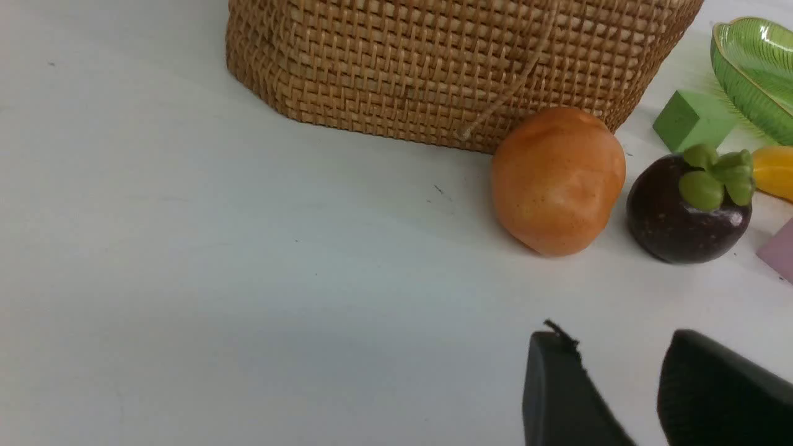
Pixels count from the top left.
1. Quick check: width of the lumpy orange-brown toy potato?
65 millimeters
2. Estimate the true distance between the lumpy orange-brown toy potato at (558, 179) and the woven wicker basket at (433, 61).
91 millimeters
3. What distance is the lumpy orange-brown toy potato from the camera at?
265 millimeters
